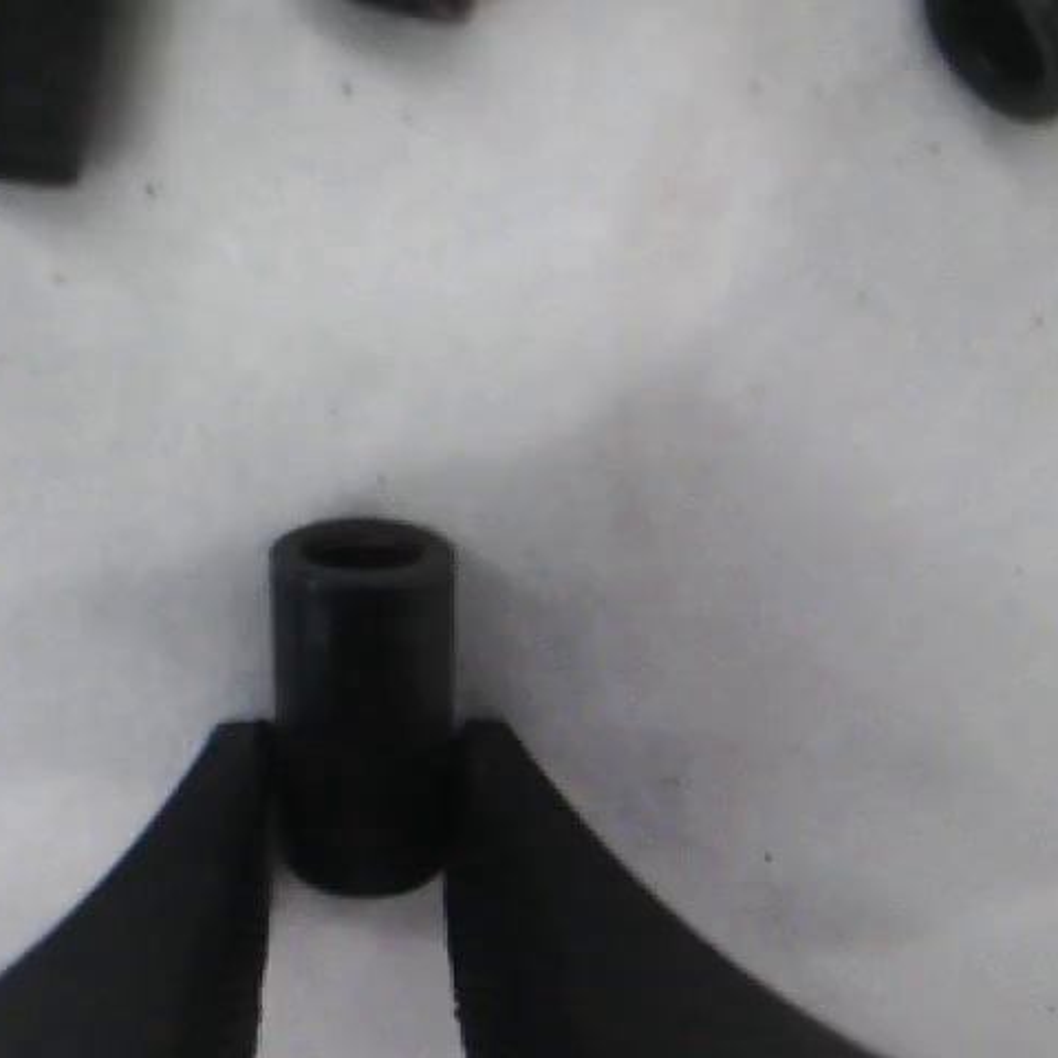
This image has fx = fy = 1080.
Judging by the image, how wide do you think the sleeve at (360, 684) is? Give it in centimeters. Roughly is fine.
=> That'd be about 2 cm.
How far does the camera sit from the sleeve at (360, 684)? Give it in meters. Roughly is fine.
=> Roughly 0.10 m from the viewpoint.
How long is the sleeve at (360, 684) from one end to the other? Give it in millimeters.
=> Roughly 38 mm at its longest.
